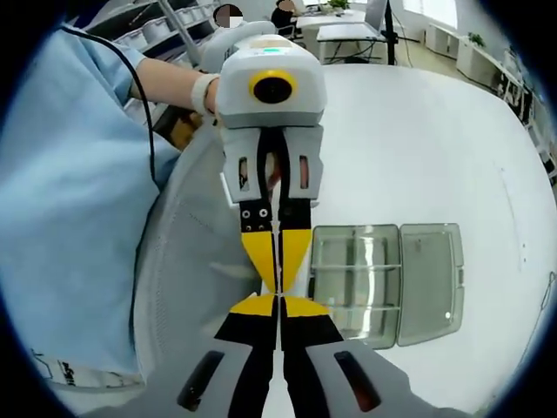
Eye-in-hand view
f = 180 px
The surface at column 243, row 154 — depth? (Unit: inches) It's about 5.1 in away.
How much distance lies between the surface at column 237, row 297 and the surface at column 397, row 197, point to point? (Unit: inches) About 12.5 in.
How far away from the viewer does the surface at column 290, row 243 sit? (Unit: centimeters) Maybe 12.4 cm.
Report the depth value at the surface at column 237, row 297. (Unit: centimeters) Maybe 28.8 cm.
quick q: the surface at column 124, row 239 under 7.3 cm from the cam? Nope
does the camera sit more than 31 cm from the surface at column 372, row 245 Nope
